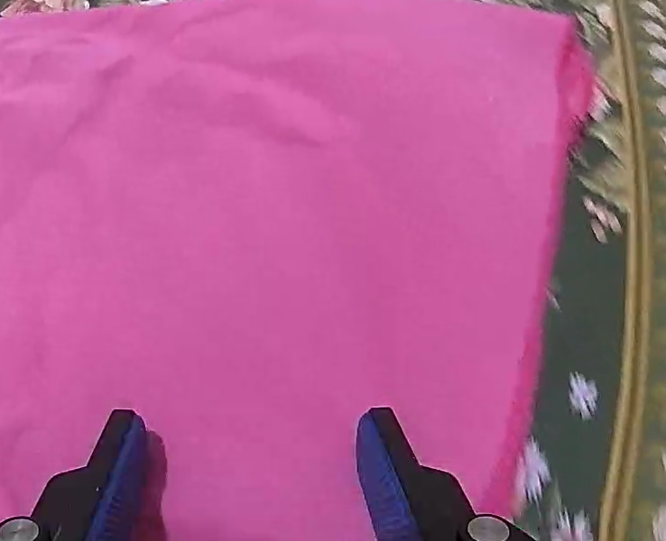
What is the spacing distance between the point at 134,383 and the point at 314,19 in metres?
0.152

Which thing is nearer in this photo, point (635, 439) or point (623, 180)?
point (635, 439)

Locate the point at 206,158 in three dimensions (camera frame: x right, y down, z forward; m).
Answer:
(-0.038, -0.034, 0.164)

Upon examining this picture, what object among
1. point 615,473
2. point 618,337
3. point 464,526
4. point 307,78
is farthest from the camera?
point 307,78

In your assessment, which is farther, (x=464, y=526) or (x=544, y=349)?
(x=544, y=349)

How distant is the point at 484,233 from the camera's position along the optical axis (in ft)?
0.500

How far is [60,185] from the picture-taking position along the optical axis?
0.157 meters

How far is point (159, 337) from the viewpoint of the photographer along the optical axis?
0.427 feet

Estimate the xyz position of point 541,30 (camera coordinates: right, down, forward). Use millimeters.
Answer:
(86, -95, 197)

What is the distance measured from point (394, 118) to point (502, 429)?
99 millimetres

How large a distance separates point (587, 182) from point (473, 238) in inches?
2.41

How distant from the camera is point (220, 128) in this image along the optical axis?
0.558 ft

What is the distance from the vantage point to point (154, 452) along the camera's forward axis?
11.1 centimetres

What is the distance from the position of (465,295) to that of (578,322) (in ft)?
0.129

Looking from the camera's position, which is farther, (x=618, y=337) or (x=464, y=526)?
(x=618, y=337)

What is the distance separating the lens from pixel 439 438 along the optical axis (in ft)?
0.403

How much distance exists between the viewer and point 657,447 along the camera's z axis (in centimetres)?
13.3

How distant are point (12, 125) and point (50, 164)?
0.029 meters

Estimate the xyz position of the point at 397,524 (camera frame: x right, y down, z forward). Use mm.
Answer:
(12, 42, 86)

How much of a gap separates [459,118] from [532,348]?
7.7 centimetres

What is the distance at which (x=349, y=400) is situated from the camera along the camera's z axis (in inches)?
4.97

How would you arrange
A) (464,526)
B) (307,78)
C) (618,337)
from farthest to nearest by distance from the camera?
(307,78) → (618,337) → (464,526)

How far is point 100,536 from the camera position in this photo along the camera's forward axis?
0.235 feet
